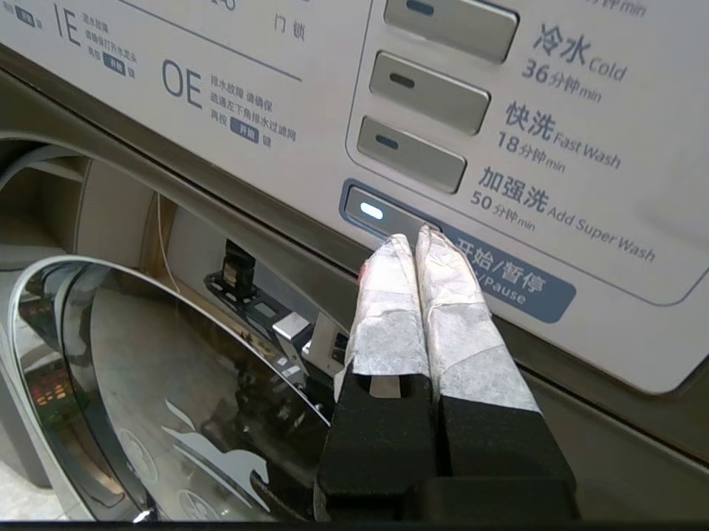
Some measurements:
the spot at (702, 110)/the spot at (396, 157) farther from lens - the spot at (396, 157)
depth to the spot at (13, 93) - 21.6cm
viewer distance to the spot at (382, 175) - 12.9cm
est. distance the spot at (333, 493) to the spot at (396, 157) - 8.5cm
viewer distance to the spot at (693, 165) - 9.2cm
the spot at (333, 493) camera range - 6.6cm
